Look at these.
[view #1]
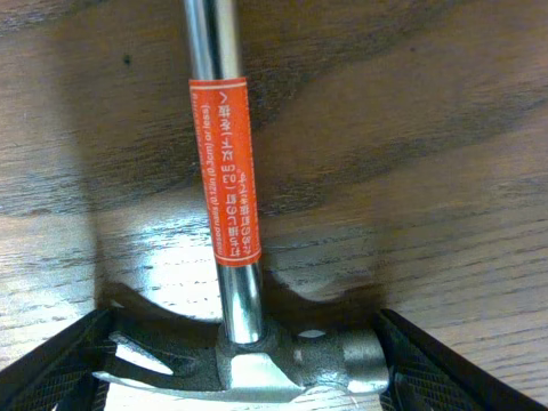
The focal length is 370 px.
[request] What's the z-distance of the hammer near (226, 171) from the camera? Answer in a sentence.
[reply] It's about 6.8cm away.
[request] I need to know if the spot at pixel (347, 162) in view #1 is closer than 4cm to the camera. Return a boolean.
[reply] False
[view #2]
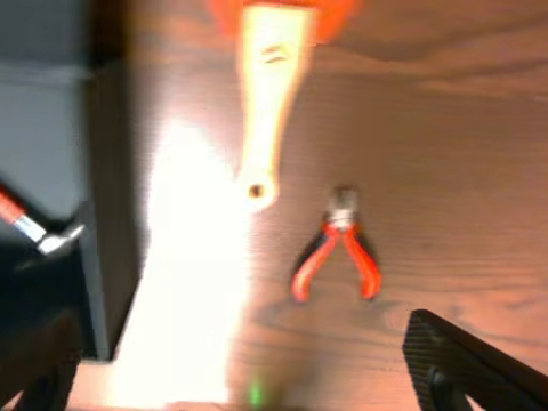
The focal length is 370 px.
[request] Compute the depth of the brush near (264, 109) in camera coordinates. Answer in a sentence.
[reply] It's roughly 22.2cm from the lens.
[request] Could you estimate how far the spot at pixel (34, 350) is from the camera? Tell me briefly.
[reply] About 7.1cm.
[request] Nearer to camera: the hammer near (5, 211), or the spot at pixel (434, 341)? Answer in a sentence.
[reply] The closer one is the spot at pixel (434, 341).
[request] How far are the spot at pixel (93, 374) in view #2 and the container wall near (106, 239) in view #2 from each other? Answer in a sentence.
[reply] It comes to 23.3cm.
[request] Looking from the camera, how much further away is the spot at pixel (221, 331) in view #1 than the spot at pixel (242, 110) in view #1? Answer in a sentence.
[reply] My estimate is 2.2cm.
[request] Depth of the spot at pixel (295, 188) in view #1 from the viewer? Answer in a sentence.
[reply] It's 8.2cm away.
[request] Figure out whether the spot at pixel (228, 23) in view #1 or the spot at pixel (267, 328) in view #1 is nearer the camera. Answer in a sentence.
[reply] That's the spot at pixel (228, 23) in view #1.
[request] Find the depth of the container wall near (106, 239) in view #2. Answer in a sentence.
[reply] I'd estimate 20.6cm.
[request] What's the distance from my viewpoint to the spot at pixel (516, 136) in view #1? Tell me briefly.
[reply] 8.1cm, roughly.
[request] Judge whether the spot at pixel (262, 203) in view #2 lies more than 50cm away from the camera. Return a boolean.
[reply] False
